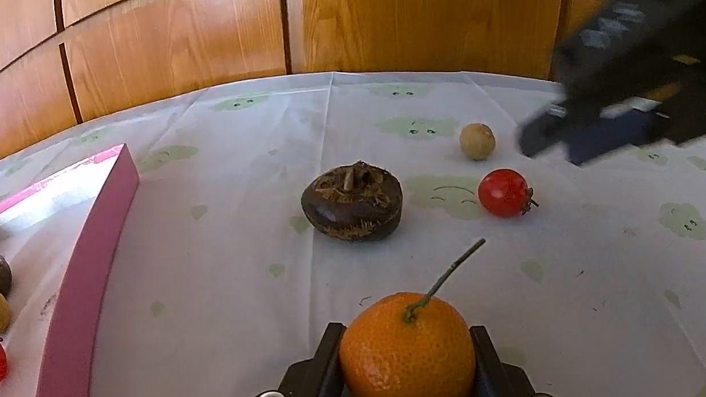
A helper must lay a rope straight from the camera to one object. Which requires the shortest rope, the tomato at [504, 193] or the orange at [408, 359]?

The orange.

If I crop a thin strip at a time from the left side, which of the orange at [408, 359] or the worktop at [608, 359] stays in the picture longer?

The worktop.

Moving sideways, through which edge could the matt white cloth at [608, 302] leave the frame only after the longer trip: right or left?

Left.

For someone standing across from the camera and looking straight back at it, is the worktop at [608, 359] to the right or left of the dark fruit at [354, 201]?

Left.

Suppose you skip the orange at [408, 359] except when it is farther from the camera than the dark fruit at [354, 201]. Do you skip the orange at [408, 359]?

Yes.

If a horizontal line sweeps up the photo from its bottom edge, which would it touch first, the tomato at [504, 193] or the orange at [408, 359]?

The orange.

